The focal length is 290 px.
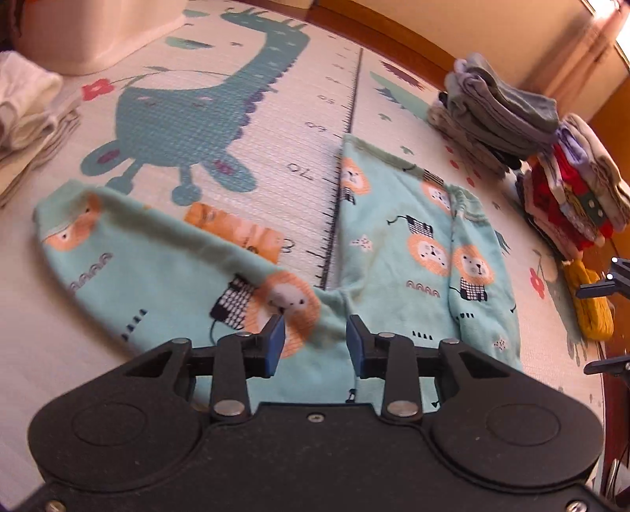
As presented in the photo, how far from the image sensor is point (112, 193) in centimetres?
19.3

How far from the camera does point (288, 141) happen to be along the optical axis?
13.14 inches

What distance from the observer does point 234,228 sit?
24.2 cm

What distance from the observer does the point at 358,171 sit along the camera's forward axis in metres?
0.34

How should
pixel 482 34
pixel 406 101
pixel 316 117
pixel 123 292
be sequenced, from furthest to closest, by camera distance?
pixel 482 34
pixel 406 101
pixel 316 117
pixel 123 292

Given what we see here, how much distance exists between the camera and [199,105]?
311mm

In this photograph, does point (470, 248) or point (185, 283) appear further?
point (470, 248)

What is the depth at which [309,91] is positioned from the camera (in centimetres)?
42.9

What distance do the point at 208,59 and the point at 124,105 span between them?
0.632 feet

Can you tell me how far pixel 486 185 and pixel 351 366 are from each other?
50.8cm

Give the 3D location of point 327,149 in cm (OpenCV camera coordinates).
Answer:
(1.4, -13.2, 35.6)

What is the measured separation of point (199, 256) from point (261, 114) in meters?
0.23

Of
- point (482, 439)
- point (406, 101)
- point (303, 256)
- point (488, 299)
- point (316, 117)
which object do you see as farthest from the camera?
point (406, 101)

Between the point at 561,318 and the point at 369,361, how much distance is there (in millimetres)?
572

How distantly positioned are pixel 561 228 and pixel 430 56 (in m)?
1.23

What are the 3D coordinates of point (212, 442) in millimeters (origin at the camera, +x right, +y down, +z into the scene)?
(-21, 39, 48)

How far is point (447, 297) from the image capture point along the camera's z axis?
0.29 meters

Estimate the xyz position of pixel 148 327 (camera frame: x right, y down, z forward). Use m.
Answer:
(-0.110, 0.048, 0.166)

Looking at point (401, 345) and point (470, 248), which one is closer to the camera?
point (401, 345)

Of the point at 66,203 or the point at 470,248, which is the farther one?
the point at 470,248

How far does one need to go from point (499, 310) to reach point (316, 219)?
234mm

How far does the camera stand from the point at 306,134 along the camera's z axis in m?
0.36

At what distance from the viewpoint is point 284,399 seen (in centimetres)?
17.9
